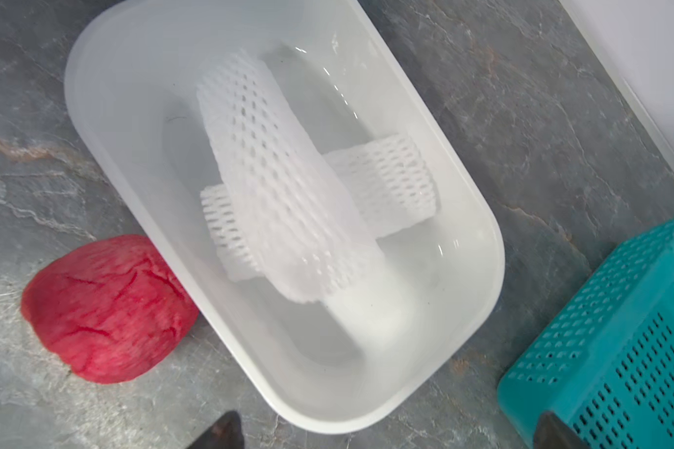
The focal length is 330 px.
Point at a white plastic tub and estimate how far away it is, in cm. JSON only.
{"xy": [335, 360], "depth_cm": 23.7}
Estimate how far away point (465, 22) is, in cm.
29.8
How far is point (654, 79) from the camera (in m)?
0.328
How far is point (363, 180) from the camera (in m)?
0.220
